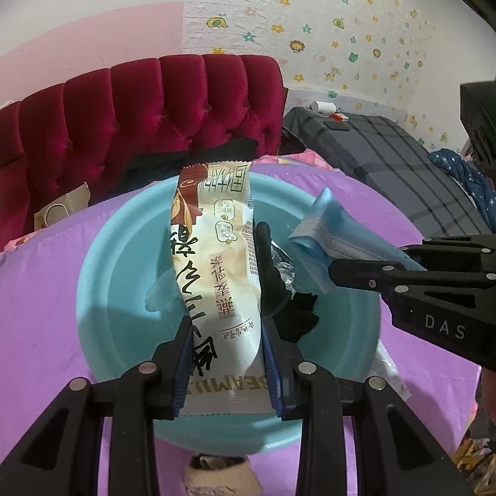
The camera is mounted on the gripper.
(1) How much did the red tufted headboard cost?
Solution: Can't tell from the photo
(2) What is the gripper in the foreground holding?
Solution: It is holding a cream packet with brown and black printing between its jaws.
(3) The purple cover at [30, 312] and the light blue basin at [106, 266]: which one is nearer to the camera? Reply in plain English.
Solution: The nearer to the camera, of the purple cover at [30, 312] and the light blue basin at [106, 266], is the light blue basin.
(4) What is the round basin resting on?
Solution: A purple-covered surface
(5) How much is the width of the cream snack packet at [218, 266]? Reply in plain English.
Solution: The cream snack packet at [218, 266] has a width of 4.0cm.
